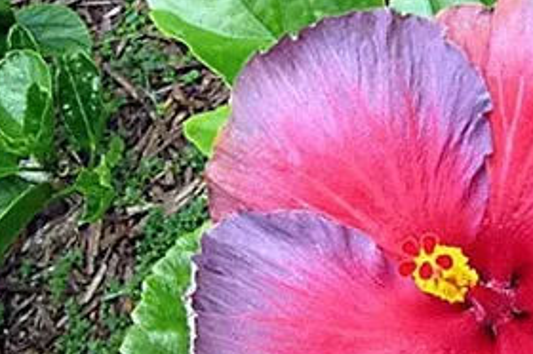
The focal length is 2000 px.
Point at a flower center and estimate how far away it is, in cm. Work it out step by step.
Position in the image: (438, 269)
Endpoints: (402, 246), (469, 290)
Span in pixels = √((469 − 402)² + (290 − 246)²) = 80 px
True span ≈ 1.9 cm
Depth = focal length × true span / span in pixels = 2000 × 1.9 / 80 = 47.5 cm
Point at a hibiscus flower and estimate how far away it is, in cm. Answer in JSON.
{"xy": [490, 292], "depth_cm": 50.1}
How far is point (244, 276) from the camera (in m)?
0.486
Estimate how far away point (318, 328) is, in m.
0.488
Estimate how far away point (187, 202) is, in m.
0.830
